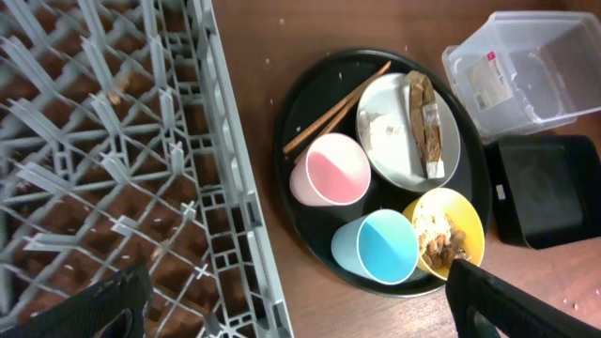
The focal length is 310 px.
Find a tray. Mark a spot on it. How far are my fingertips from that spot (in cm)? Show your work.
Where the fingertips would meet: at (298, 277), depth ≈ 9.5 cm
Tray: at (545, 189), depth ≈ 55.5 cm
Forward = object depth - fingertip depth = 55.5 - 9.5 = 46.0 cm
Right of the fingertips ≈ 45.0 cm
Down from the fingertips ≈ 0.2 cm
Straight-line distance = sqrt(forward^2 + right^2 + down^2) = sqrt(46.0^2 + 45.0^2 + 0.2^2) = 64.4 cm
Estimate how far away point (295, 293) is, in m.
0.36
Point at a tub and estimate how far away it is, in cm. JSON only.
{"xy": [526, 66], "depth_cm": 64.2}
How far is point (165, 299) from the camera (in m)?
0.31
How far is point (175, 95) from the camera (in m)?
0.36
